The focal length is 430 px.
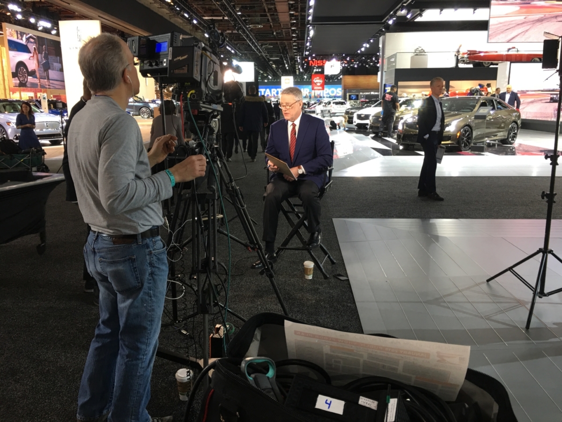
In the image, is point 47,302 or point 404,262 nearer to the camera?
point 47,302

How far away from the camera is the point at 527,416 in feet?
5.96

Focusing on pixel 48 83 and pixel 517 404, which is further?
pixel 48 83

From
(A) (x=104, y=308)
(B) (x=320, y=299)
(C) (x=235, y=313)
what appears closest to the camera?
(A) (x=104, y=308)

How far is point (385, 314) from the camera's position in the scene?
8.92 feet

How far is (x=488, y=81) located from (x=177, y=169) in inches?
827

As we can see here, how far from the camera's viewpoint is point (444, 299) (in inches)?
115

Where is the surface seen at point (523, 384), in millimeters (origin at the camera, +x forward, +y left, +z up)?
(2037, -1163, -831)

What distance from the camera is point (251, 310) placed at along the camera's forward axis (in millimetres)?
2766

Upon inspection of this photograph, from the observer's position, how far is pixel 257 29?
22750mm

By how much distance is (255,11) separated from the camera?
17.8 m

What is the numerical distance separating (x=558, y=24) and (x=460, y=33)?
8311 mm

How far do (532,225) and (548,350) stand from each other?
8.56ft

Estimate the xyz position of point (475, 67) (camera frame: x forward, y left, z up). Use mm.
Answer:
(19047, -8697, 6431)

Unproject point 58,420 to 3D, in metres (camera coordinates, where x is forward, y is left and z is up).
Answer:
(1.80, 0.94, -0.88)

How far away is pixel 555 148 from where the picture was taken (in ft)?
8.08

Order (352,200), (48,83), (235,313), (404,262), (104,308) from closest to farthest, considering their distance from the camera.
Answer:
1. (104,308)
2. (235,313)
3. (404,262)
4. (352,200)
5. (48,83)

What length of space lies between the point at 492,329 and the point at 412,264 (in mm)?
1054

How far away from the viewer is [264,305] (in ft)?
9.36

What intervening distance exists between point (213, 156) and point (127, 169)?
25.2 inches

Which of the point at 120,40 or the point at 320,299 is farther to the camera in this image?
the point at 320,299

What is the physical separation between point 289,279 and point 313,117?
138cm

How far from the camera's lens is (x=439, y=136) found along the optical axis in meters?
5.62
